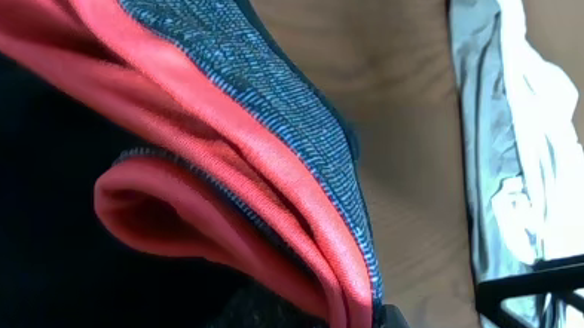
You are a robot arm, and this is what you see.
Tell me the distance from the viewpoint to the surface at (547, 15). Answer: 699 mm
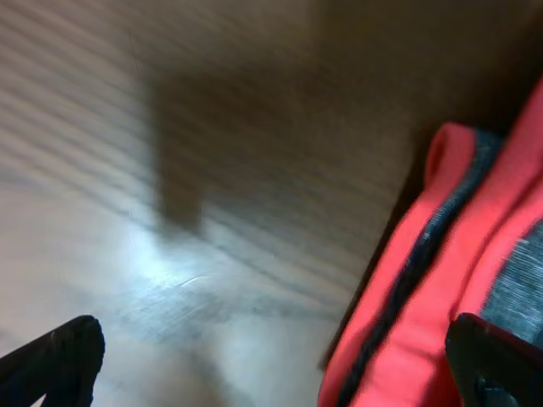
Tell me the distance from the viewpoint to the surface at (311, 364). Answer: 163 mm
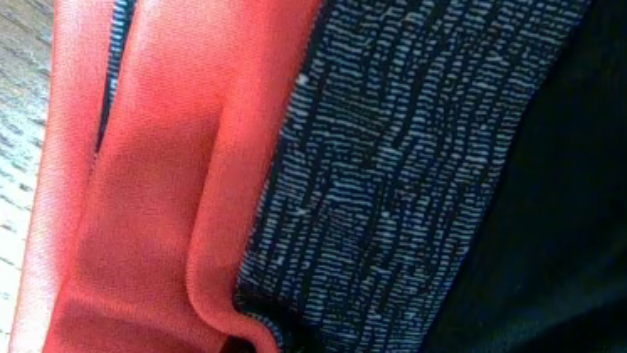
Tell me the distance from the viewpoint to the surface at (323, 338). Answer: 103 mm
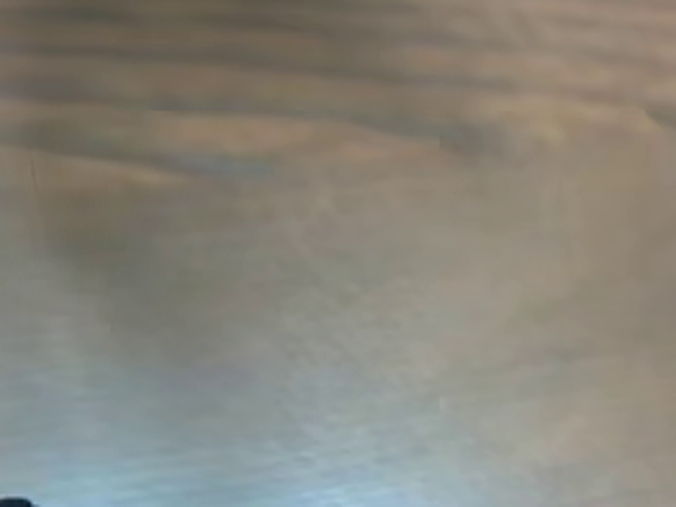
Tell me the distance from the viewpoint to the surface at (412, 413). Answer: 275 mm
